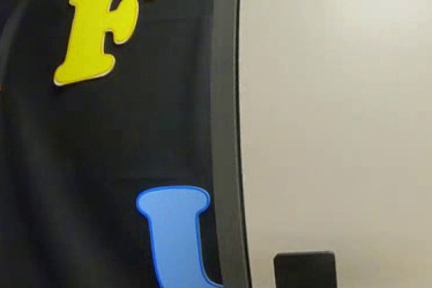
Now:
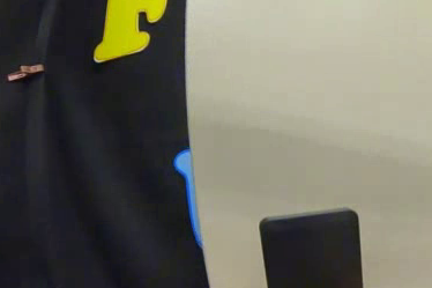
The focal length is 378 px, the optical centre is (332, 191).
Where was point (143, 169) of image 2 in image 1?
[102, 206]
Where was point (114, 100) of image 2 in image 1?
[75, 128]
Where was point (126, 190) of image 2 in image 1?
[82, 227]
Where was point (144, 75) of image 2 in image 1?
[107, 103]
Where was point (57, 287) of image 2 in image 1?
out of view
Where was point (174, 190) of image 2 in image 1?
[135, 231]
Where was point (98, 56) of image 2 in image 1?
[59, 78]
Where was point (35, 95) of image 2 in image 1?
out of view
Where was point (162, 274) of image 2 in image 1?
out of view
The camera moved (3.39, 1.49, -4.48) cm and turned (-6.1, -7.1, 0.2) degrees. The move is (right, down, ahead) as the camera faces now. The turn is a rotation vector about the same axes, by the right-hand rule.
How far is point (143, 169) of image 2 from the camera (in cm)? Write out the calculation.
Same point in image 1: (102, 206)
Lens distortion: too large to triangulate
Depth by eye ≈ 74.1 cm
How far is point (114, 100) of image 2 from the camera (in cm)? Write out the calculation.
Same point in image 1: (75, 128)
Lens distortion: too large to triangulate
Depth by eye ≈ 72.4 cm
